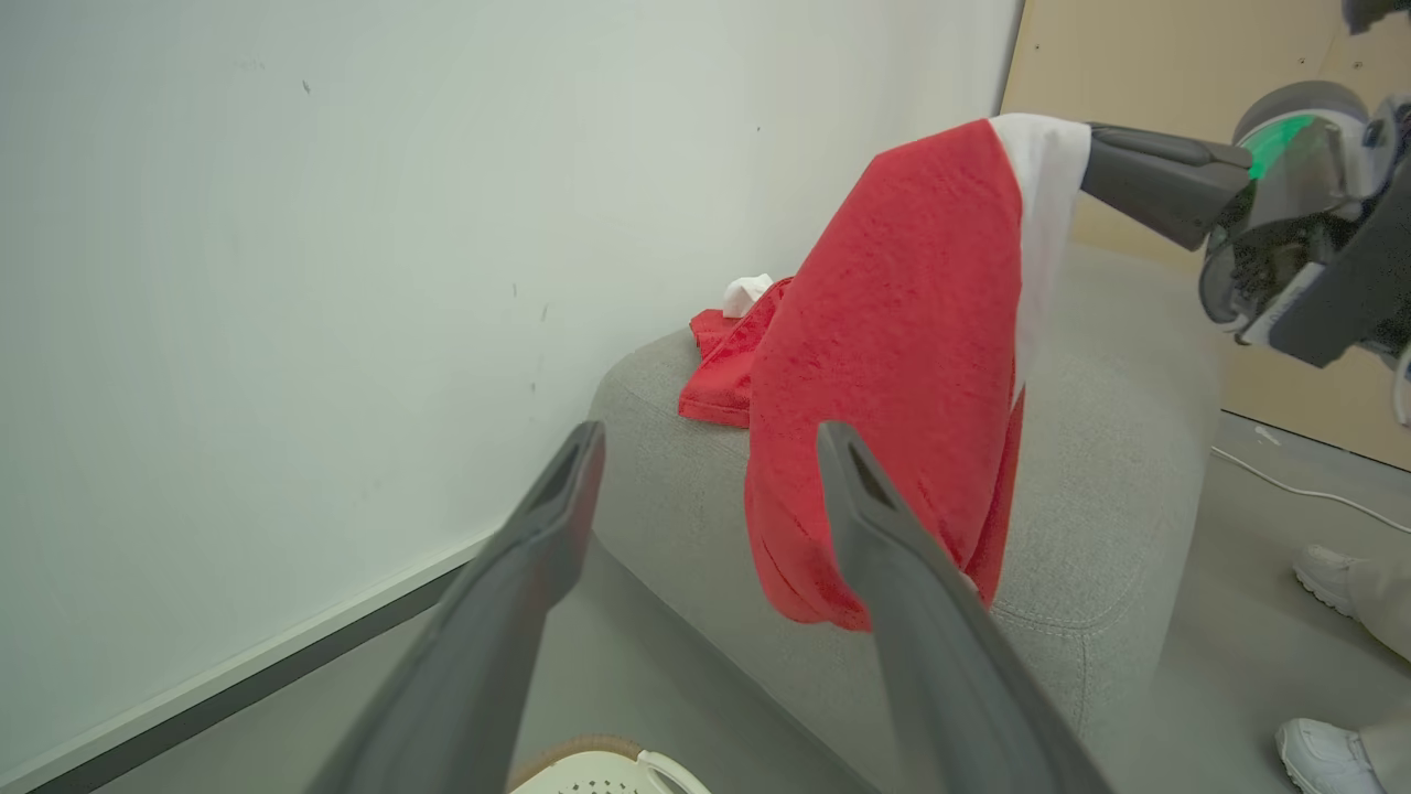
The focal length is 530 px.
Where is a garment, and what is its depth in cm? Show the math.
Position in the image: (894, 354)
Opposite edges: (764, 335), (1022, 390)
Span in the image = √((1022 − 764)² + (390 − 335)²) = 264 px
Real span ≈ 10.8 cm
Distance from the camera = focal length × real span ÷ span in the image = 530 × 10.8 ÷ 264 = 21.7 cm
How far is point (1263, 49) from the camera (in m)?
0.823
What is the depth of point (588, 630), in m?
0.672
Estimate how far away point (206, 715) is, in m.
0.525
